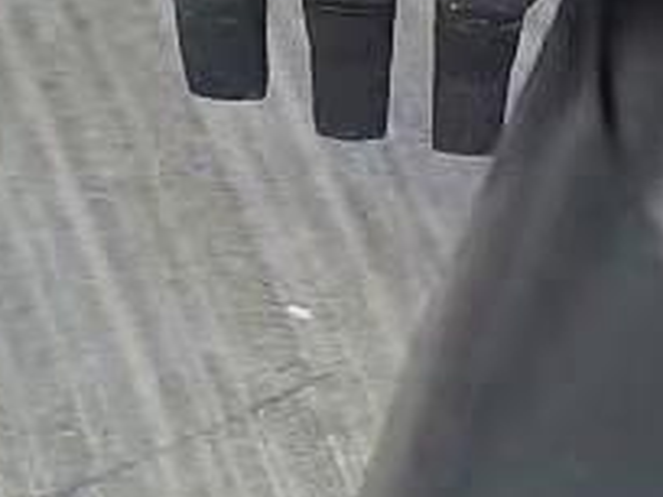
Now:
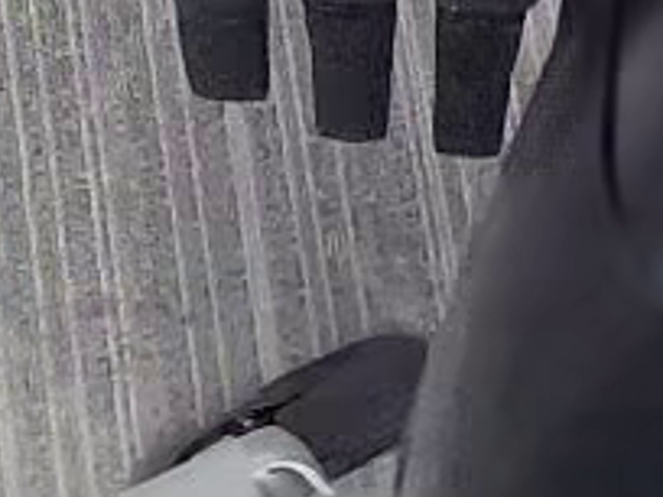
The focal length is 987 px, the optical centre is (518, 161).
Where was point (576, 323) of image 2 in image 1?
on the gripper
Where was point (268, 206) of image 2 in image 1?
out of view
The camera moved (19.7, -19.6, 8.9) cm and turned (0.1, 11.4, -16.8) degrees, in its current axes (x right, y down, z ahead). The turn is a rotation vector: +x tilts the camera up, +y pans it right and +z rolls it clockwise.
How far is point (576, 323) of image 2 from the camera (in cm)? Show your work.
In image 1: it moves with the camera, so can't triangulate
Depth ≈ 6.1 cm
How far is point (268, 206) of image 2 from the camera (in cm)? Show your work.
In image 1: out of view, so can't triangulate
Depth ≈ 62.9 cm
